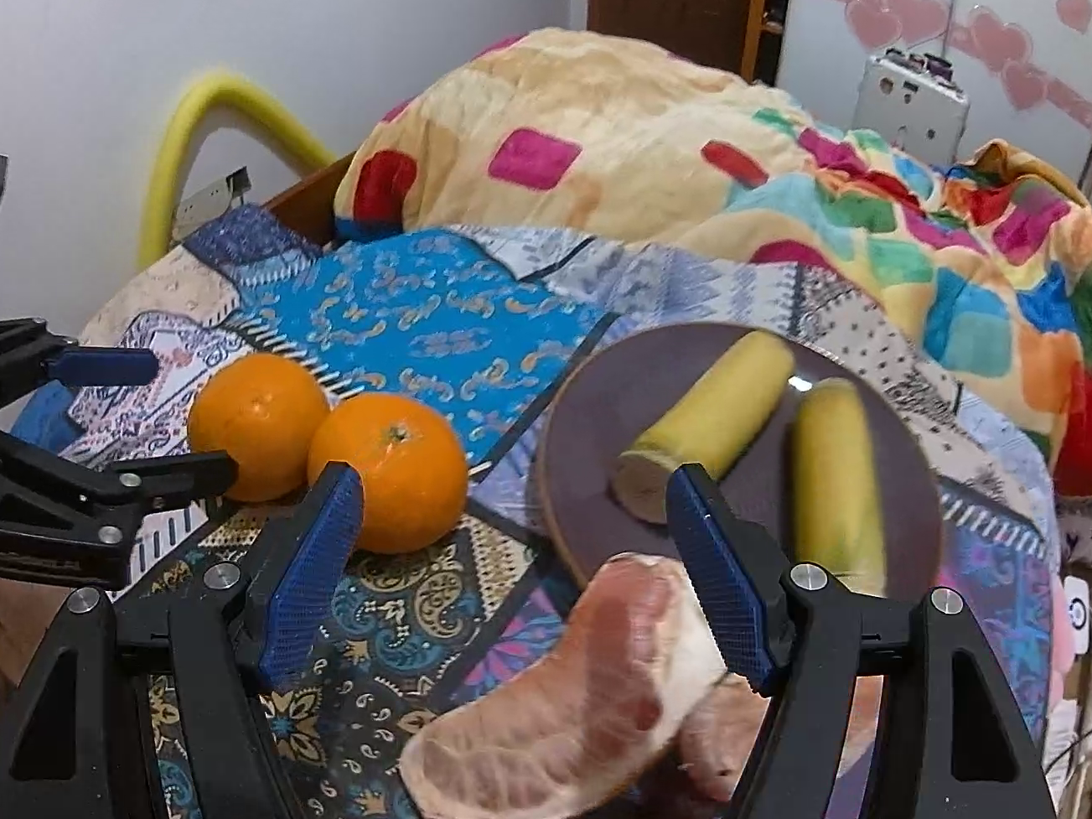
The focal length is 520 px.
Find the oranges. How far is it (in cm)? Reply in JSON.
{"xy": [389, 473], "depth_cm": 17.2}
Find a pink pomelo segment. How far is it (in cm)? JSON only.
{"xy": [577, 695], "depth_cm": 12.3}
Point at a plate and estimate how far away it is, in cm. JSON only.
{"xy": [586, 427], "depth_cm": 22.6}
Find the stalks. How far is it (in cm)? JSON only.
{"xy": [711, 422], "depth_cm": 19.7}
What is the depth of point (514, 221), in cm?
51.7
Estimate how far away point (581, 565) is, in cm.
16.7
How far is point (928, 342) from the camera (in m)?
0.376
